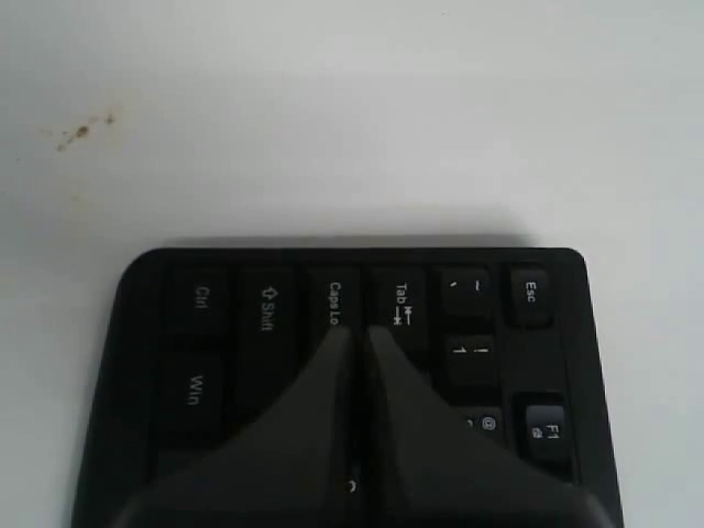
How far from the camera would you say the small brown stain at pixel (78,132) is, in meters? 0.185
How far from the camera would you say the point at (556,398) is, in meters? 0.150
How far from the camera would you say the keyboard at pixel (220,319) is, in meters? 0.150
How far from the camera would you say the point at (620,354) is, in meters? 0.175
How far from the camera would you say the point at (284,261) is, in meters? 0.159
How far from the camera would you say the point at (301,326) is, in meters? 0.152
